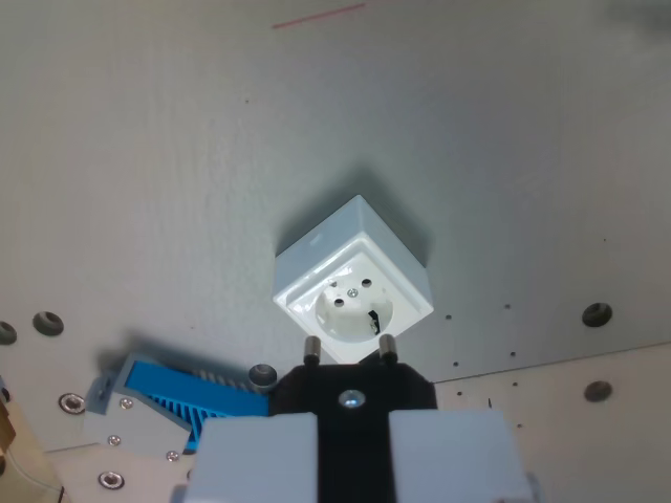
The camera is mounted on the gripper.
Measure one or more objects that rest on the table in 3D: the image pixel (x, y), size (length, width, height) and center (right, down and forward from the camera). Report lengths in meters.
1. white power socket: [349, 282], [0.061, 0.061, 0.051], [0.009, 0.013, 0.348] m

